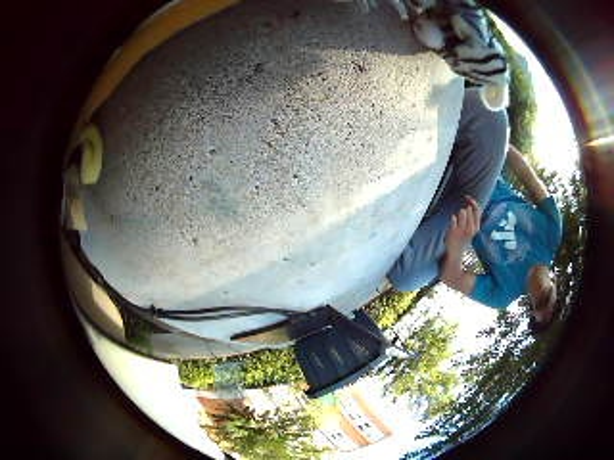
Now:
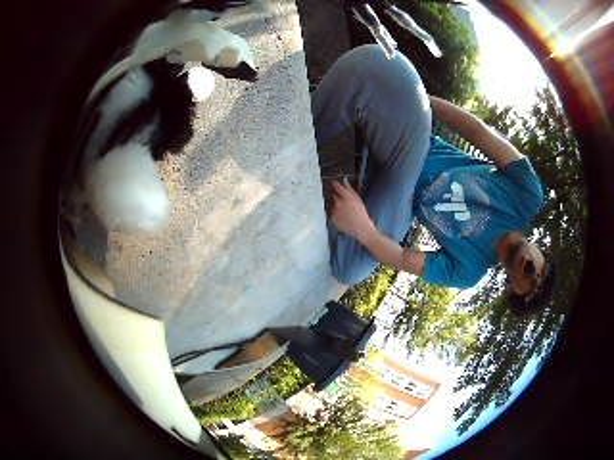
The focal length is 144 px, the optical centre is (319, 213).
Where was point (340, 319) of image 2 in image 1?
[367, 327]
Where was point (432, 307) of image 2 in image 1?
[426, 358]
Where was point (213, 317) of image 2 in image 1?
[324, 258]
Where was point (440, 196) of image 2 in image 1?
[497, 224]
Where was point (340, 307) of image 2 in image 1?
[365, 317]
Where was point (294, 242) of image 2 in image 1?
[414, 211]
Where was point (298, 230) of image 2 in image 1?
[421, 201]
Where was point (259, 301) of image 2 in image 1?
[358, 263]
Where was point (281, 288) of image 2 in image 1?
[374, 258]
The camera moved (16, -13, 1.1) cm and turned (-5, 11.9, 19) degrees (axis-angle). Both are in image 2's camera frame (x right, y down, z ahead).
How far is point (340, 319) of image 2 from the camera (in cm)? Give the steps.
Same point in image 1: (367, 327)
Lens distortion: too large to triangulate
Depth ≈ 66.8 cm
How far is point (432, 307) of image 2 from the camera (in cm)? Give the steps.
Same point in image 1: (426, 358)
Lens distortion: too large to triangulate
Depth ≈ 316.2 cm
